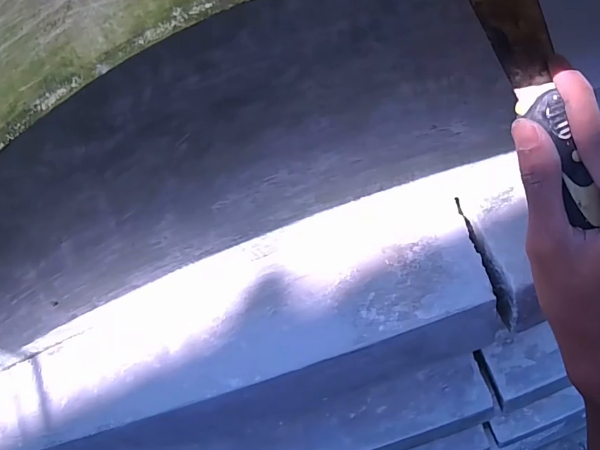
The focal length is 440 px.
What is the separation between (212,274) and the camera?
1.080 ft

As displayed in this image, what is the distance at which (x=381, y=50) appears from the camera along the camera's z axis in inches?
8.28

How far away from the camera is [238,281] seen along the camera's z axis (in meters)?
0.31

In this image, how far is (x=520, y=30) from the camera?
169mm

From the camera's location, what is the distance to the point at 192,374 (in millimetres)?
283

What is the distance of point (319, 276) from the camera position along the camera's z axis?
11.54 inches

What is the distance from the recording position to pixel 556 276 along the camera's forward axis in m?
0.17

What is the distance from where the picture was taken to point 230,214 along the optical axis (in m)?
0.28

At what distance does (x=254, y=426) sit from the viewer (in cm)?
52.4
